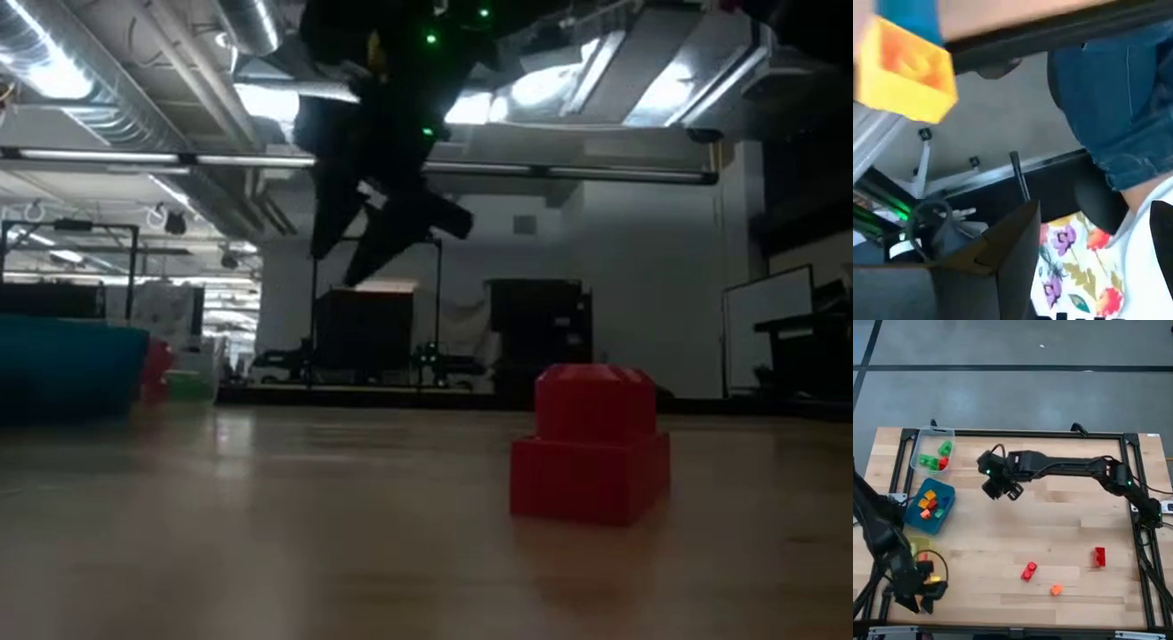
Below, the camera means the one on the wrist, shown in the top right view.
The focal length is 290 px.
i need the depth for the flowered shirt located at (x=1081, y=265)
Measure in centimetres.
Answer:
178.8
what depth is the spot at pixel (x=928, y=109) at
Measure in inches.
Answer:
5.5
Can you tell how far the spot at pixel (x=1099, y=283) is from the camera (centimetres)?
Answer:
174.9
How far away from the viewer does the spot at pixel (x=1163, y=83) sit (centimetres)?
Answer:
56.6
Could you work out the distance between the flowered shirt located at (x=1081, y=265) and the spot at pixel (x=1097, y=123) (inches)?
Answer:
56.7
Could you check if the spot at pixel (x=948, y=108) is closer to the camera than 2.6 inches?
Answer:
no
